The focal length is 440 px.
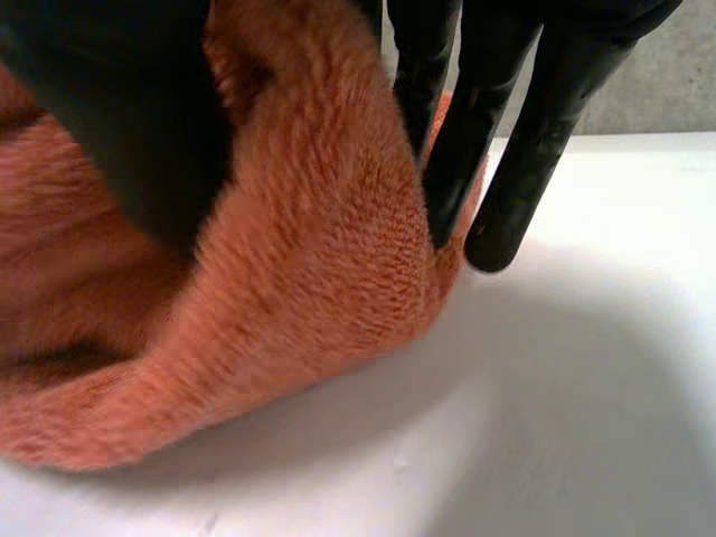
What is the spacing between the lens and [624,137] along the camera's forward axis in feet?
1.697

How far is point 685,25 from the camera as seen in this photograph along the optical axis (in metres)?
0.475

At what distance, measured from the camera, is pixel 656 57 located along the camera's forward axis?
1.634ft

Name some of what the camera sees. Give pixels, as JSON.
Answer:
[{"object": "towel", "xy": [326, 247]}]
